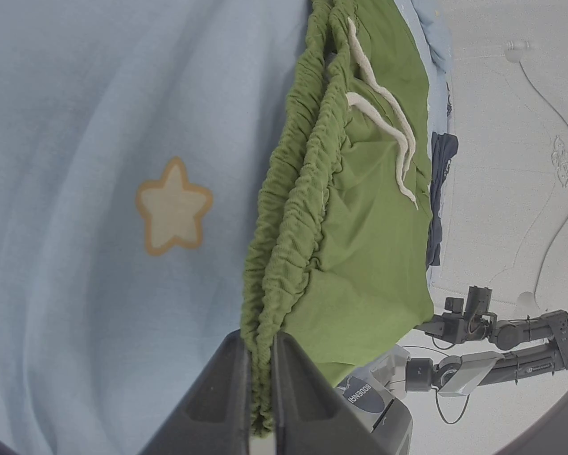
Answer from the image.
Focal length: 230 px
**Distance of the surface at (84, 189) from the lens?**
5.8cm

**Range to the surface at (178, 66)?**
7.4cm

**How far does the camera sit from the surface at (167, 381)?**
9.2cm

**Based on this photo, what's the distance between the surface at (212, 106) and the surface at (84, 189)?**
6.2cm

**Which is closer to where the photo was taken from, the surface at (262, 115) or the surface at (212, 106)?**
the surface at (212, 106)

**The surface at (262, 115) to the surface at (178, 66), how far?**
5.0cm

